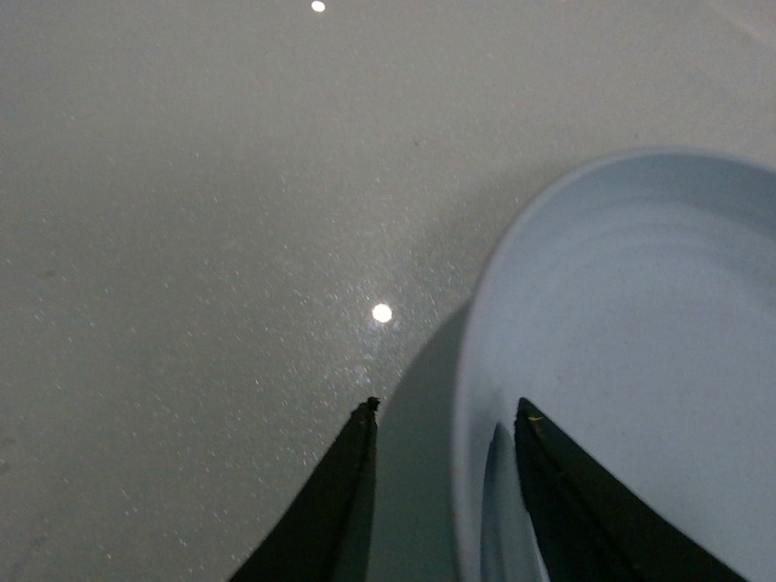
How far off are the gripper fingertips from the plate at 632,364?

66 millimetres

